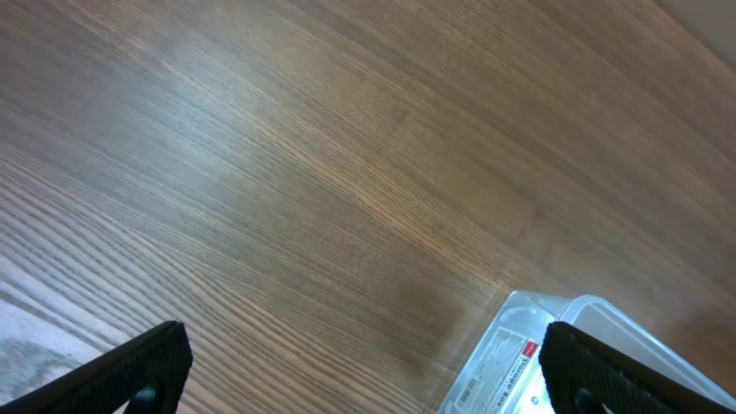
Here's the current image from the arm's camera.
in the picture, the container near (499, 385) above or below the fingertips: Below.
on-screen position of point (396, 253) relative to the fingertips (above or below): Above.
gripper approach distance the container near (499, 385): 11.5 cm.
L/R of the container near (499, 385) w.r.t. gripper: Right.
